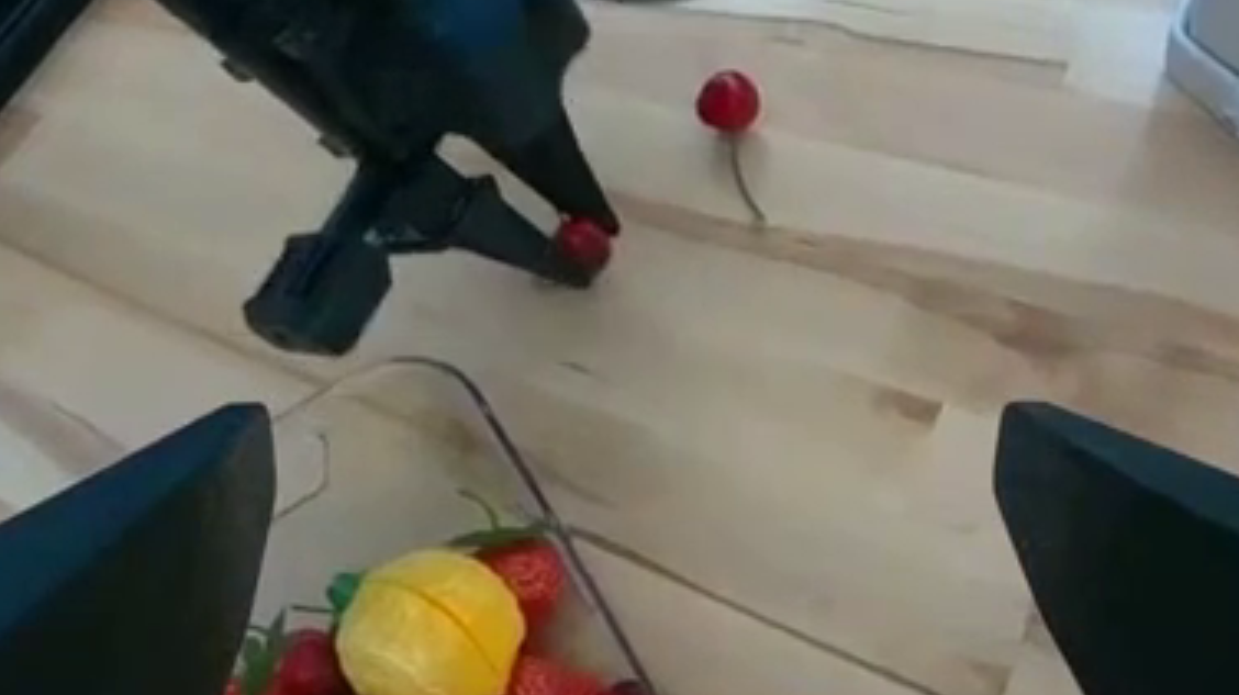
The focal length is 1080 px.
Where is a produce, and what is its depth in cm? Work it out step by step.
Pixel: (433, 620)
Edges: (358, 600), (509, 675)
Size in pixels = sqrt((509 - 358)^2 + (675 - 600)^2) = 169 px
Real size ≈ 4.7 cm
Distance from the camera = focal length * real size / size in pixels = 1080 * 4.7 / 169 = 30.0 cm
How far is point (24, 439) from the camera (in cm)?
46.7
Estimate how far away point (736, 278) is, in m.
0.397
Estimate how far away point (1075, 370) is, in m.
0.340
